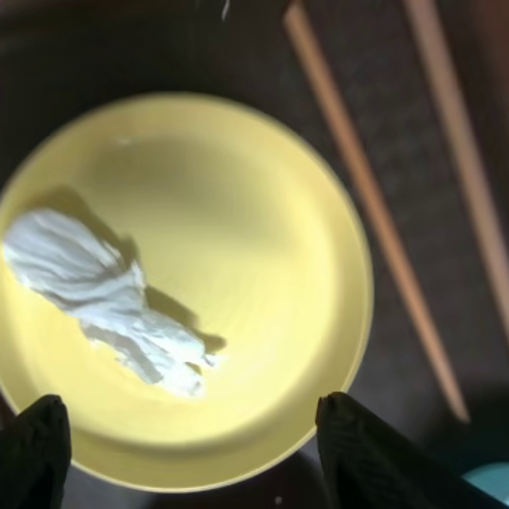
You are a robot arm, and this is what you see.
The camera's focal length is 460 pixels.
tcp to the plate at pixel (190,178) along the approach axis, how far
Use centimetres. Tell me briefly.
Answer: Approximately 15.6 centimetres.
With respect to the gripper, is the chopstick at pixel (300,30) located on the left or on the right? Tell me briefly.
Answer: Hmm, right.
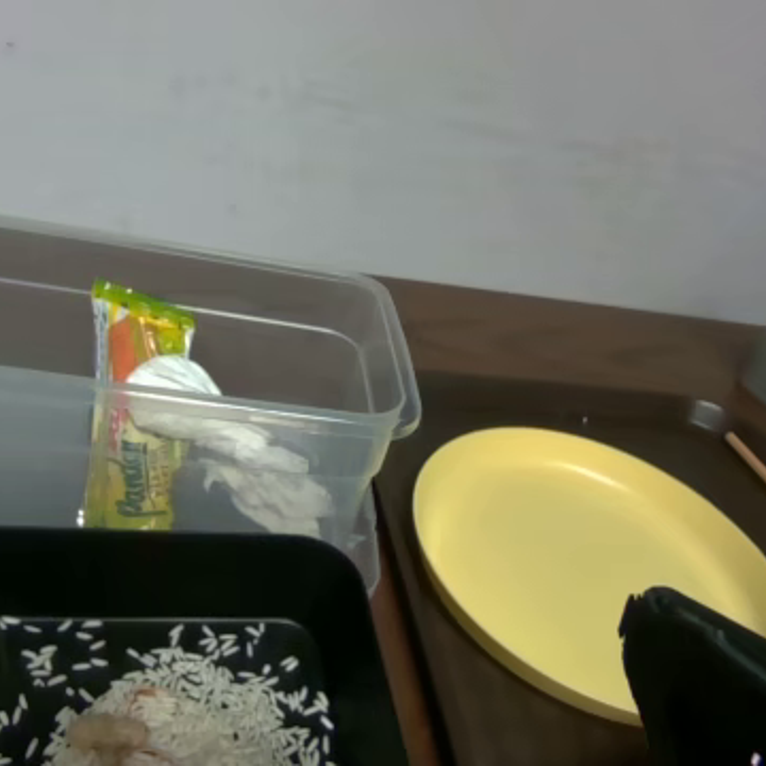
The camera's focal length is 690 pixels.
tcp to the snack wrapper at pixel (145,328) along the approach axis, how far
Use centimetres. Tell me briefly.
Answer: Approximately 24.9 centimetres.
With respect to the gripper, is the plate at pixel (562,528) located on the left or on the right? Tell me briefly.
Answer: Hmm, right.
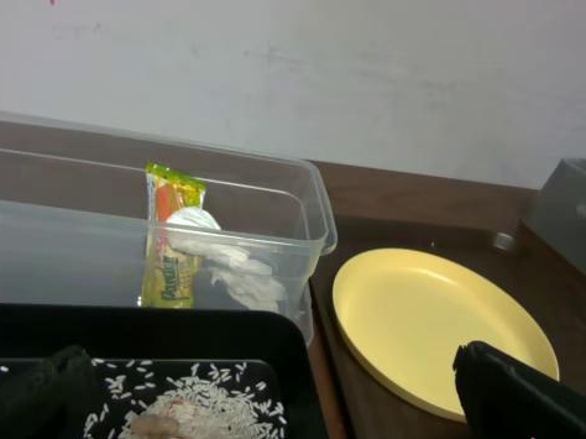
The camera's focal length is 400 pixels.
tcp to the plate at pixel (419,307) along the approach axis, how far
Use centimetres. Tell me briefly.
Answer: Approximately 22.6 centimetres.
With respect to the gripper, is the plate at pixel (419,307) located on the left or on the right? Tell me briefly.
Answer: Hmm, right.
